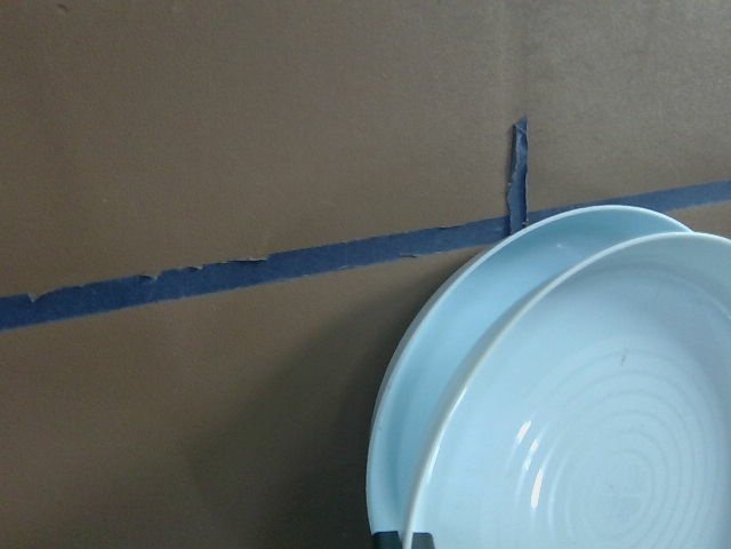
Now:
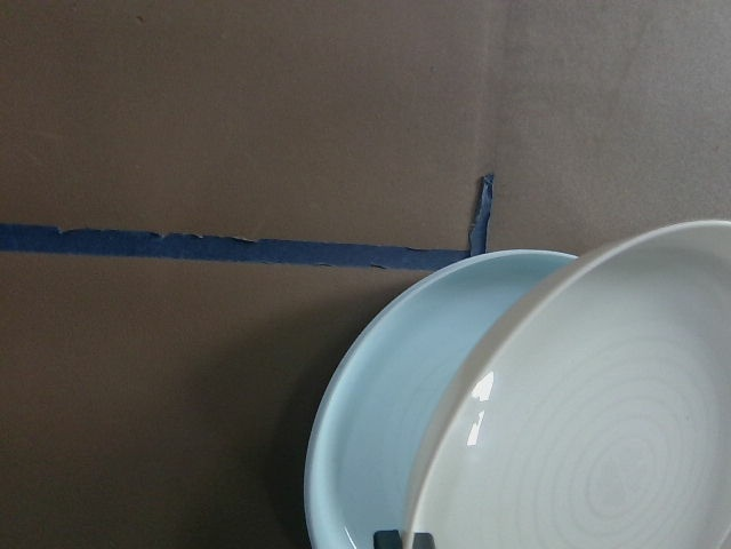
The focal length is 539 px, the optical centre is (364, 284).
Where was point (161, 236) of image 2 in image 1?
[153, 277]
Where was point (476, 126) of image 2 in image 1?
[500, 64]
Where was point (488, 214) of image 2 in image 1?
[525, 168]
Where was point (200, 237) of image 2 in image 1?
[199, 268]
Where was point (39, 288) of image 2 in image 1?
[26, 368]
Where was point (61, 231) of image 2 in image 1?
[33, 298]
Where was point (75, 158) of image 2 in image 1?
[27, 206]
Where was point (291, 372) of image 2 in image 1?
[332, 392]
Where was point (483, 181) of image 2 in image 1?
[515, 129]
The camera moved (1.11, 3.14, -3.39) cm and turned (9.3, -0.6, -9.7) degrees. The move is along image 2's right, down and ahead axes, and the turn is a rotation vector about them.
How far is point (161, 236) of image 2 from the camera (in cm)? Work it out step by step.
Match in image 1: (153, 277)
Lens distortion: small
Corrected for the turn = (153, 277) rotated by (-9.3, 0.6, 9.7) degrees = (155, 329)
Shift in y = 329 − 236 = 93 px
Pixels from centre = 329 − 284 = 45 px
Depth = (focal length × move down − pixels from centre × move ahead) / shift = (539 × 3.14 − 45 × (-3.39)) / 93 = (1692.46 − (-152.55)) / 93 = 1845.01 / 93 = 19.8 cm
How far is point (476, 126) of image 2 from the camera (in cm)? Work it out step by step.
Match in image 1: (500, 64)
Lens distortion: small
Corrected for the turn = (500, 64) rotated by (-9.3, 0.6, 9.7) degrees = (526, 184)
Shift in y = 184 − 126 = 58 px
Pixels from centre = 184 − 284 = -100 px
Depth = (focal length × move down − pixels from centre × move ahead) / shift = (539 × 3.14 − (-100) × (-3.39)) / 58 = (1692.46 − 339) / 58 = 1353.46 / 58 = 23.3 cm
